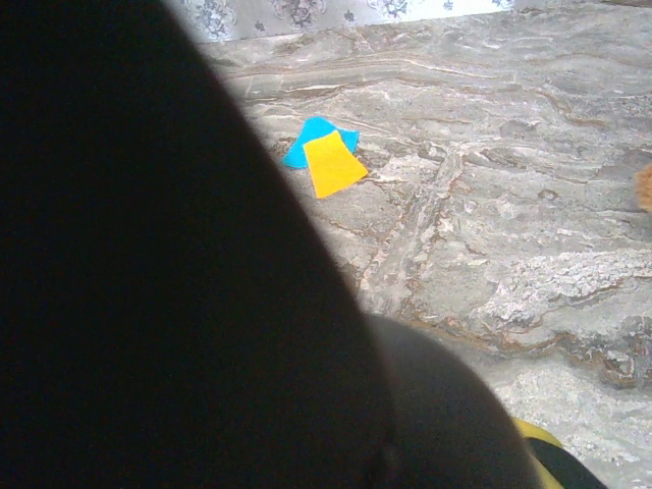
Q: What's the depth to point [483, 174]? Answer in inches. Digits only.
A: 13.6
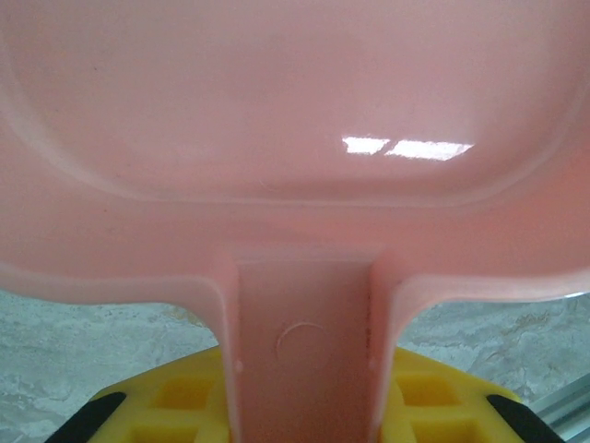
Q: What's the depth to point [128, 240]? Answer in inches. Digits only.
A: 2.4
